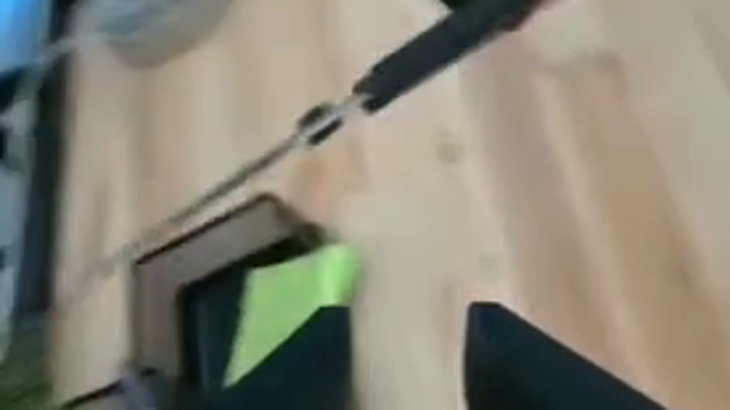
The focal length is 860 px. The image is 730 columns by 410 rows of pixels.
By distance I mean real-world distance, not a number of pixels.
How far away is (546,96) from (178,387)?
0.873 ft

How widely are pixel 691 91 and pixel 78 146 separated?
1.499ft

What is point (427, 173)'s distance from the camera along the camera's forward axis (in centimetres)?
49.6

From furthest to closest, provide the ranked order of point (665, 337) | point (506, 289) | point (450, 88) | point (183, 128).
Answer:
point (183, 128) > point (450, 88) > point (506, 289) > point (665, 337)

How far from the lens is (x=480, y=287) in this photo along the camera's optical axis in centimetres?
44.5

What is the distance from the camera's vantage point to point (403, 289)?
18.33 inches

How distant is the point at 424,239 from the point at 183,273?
0.159m

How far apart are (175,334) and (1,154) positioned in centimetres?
29.7

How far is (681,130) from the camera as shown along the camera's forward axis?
43.3 cm

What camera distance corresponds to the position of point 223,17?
661 mm

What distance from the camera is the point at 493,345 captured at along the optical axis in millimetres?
94

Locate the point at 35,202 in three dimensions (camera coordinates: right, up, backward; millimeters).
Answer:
(-249, 2, -637)

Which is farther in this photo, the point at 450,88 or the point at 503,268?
the point at 450,88

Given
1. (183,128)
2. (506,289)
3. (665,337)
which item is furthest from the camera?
(183,128)

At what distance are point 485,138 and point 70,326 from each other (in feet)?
0.999

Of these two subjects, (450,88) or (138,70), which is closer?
(450,88)

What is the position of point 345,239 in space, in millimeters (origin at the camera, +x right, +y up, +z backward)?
(-12, -20, -502)

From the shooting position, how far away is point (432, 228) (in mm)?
476

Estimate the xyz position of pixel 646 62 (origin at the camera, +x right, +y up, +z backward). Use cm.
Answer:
(15.0, 7.6, -46.2)

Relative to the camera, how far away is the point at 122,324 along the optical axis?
1.806 ft

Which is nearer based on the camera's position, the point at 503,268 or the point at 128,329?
the point at 503,268

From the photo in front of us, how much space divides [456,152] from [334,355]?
410 millimetres

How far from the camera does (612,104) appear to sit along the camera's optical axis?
18.12 inches
